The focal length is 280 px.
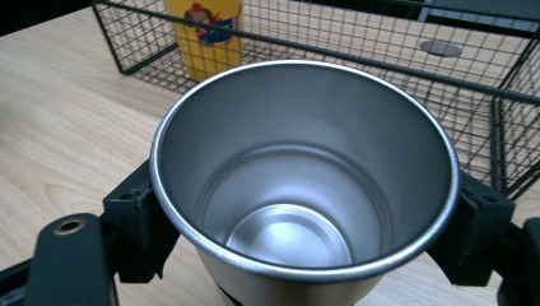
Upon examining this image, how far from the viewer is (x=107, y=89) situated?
0.293m

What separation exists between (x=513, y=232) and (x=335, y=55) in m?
0.139

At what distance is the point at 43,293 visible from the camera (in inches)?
1.72

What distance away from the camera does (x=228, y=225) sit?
0.109 metres

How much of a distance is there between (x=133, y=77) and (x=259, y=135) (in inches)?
10.58

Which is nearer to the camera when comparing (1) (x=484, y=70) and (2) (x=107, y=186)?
(2) (x=107, y=186)

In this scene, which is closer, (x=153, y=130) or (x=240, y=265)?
(x=240, y=265)

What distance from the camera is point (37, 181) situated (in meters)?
0.206

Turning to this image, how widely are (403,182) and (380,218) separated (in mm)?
17

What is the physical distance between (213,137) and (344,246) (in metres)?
0.065

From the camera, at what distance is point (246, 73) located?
0.088 metres

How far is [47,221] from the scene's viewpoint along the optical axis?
0.182 m

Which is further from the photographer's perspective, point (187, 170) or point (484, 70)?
point (484, 70)

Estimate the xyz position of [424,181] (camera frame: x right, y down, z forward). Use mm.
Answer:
(42, 8, 74)

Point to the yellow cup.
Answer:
(208, 35)

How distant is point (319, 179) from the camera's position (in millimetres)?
111

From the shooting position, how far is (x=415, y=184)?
0.254 ft

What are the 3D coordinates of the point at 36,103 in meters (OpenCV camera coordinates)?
(-0.235, -0.049, 0.277)
